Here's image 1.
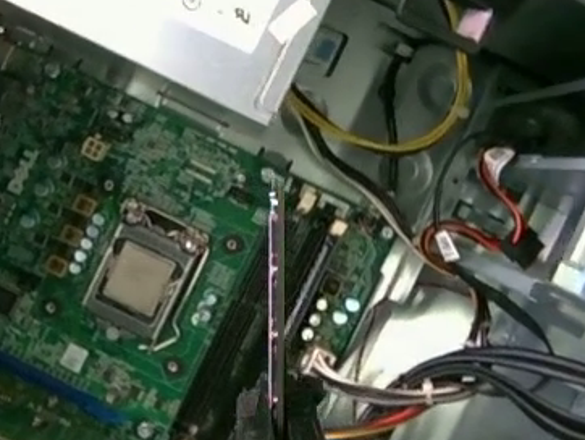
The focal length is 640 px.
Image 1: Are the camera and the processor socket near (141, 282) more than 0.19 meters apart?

yes

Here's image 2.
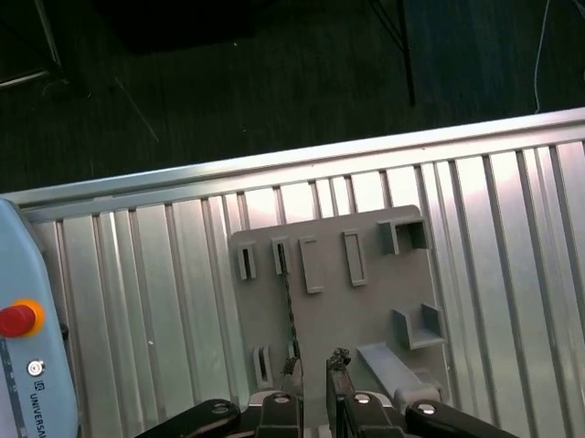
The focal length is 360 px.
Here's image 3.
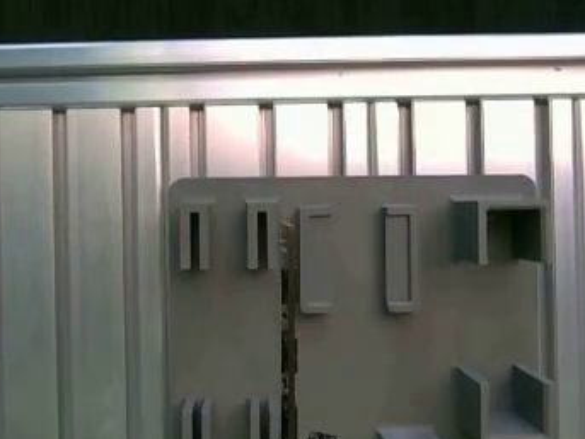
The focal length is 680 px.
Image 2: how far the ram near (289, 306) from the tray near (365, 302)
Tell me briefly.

Around 0.085 meters, point to point.

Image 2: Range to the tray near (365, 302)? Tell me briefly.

Somewhere near 0.388 meters.

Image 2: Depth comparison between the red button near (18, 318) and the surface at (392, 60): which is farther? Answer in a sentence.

The farther one is the surface at (392, 60).

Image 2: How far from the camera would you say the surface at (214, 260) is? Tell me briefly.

Maybe 0.392 meters.

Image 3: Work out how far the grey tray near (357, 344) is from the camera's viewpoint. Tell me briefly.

Somewhere near 0.383 meters.

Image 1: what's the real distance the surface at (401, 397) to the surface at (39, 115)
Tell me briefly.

~0.237 meters

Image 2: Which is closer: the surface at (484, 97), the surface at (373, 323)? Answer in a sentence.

That would be the surface at (373, 323).

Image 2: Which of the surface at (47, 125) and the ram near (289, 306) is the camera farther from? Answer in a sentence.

The surface at (47, 125) is deeper.

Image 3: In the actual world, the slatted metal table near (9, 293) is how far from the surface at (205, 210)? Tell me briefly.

Roughly 0.126 meters in a straight line.

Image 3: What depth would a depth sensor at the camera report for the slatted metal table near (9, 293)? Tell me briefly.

0.375 meters.

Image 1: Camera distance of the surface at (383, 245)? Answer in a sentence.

Its depth is about 0.360 meters.

